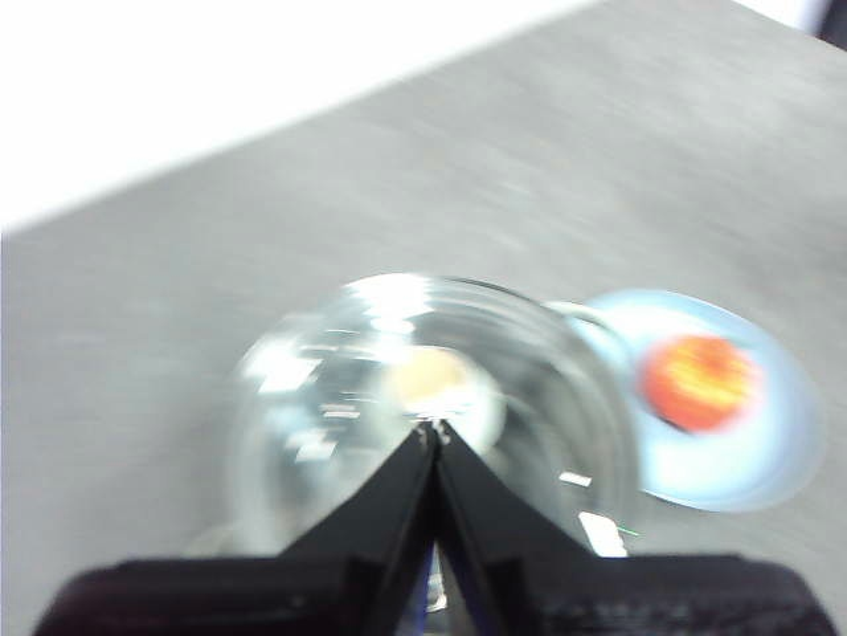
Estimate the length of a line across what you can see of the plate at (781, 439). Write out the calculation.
Real size ≈ 21.2 cm
Edge pixels: (649, 291), (762, 508)
Apparent size = √((762 - 649)² + (508 - 291)²) = 245 px
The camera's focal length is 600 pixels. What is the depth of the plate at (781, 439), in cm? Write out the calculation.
Depth = focal length · real size / apparent size = 600 · 21.2 / 245 = 51.9 cm
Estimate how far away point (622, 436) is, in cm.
35.8
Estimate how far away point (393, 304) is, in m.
0.415
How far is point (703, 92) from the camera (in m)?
0.796
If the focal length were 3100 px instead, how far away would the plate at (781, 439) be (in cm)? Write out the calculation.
Depth = focal length · real size / apparent size = 3100 · 21.2 / 245 = 268.2 cm
